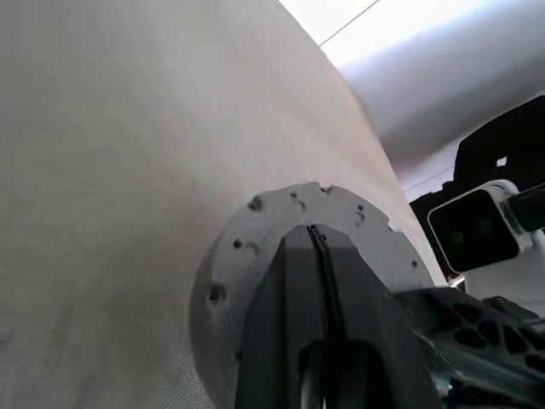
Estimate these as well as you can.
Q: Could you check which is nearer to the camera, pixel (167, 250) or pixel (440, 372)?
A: pixel (440, 372)
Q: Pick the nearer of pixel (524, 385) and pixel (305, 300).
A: pixel (305, 300)
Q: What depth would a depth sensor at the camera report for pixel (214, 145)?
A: 230 mm
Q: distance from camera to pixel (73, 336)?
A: 110 mm
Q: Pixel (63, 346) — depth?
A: 107 mm
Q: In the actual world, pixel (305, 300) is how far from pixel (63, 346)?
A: 88 mm
